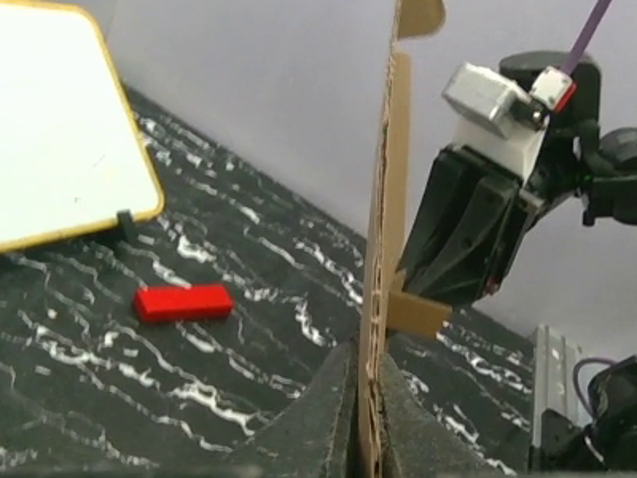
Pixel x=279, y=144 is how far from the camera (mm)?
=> 901 millimetres
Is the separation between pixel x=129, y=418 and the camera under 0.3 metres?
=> nope
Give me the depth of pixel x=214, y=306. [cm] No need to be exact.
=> 58 centimetres
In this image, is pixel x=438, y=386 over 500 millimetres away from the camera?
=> yep
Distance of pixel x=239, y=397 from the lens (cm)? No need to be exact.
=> 52 centimetres
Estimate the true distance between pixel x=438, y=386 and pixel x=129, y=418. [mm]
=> 334 millimetres
